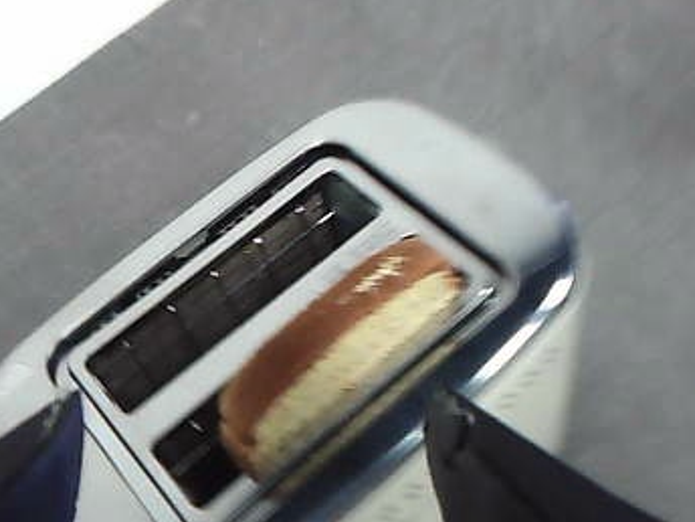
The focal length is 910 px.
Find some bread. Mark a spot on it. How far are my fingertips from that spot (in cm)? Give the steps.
Where the fingertips would meet: at (257, 419), depth ≈ 13.3 cm
Bread: at (334, 349), depth ≈ 31.4 cm
Ahead = object depth - fingertip depth = 31.4 - 13.3 = 18.1 cm
Right of the fingertips ≈ 2.6 cm
Down from the fingertips ≈ 1.3 cm
Distance = √(ahead² + right² + down²) = √(18.1² + 2.6² + 1.3²) = 18.3 cm
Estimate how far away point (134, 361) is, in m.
0.407
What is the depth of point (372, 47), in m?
0.715
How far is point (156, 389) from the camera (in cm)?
41.6
